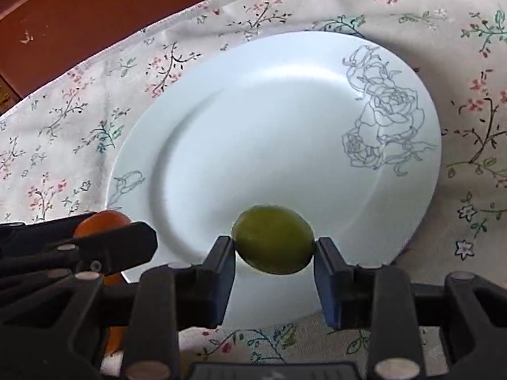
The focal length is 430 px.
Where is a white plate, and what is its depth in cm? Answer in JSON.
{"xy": [323, 126], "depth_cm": 25.1}
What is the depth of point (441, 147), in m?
0.201
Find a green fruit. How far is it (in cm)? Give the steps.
Location: (276, 241)
Edge pixels: (265, 271), (281, 207)
Apparent size = sqrt((281 - 265)**2 + (271 - 207)**2) = 66 px
Actual size ~ 2.3 cm
Distance from the camera = focal length * actual size / apparent size = 430 * 2.3 / 66 = 15.0 cm
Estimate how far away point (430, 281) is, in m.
0.175
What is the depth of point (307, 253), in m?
0.141
